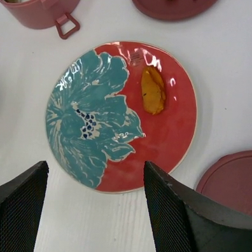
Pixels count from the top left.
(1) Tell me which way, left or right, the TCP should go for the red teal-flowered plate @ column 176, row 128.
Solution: right
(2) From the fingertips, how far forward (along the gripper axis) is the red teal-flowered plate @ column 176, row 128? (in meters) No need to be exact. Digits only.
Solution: 0.13
